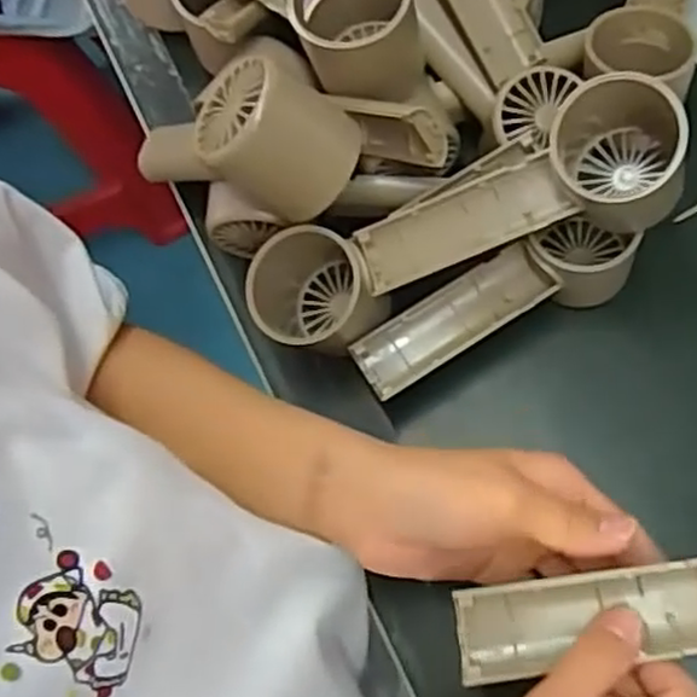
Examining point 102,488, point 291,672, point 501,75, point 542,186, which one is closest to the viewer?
point 102,488

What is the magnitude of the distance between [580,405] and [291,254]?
0.573ft

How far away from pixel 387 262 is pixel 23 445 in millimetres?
204

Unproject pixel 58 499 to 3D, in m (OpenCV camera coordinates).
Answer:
(-0.080, 0.043, 0.249)

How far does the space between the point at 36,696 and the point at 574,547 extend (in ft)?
0.586

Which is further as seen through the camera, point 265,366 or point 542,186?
point 265,366

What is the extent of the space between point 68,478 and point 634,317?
0.289 m

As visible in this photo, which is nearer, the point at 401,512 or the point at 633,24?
the point at 401,512

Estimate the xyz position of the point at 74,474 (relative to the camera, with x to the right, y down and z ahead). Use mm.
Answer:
(-78, 37, 258)

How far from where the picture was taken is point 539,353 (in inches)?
16.92

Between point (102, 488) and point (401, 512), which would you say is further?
point (401, 512)

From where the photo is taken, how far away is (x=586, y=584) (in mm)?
300

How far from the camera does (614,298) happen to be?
16.60 inches

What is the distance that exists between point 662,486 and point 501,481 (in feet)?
0.485

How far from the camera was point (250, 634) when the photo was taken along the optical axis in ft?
0.919

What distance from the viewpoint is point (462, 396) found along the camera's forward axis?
17.14 inches

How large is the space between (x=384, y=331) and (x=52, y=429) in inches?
7.39

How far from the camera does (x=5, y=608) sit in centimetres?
22.2

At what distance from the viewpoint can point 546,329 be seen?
0.430 metres

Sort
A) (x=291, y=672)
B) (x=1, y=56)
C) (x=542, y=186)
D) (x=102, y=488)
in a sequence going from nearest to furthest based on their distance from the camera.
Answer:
(x=102, y=488) → (x=291, y=672) → (x=542, y=186) → (x=1, y=56)

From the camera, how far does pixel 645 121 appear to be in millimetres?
382

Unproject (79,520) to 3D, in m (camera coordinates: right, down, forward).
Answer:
(-0.075, 0.049, 0.249)

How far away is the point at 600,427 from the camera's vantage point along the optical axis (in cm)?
41.8
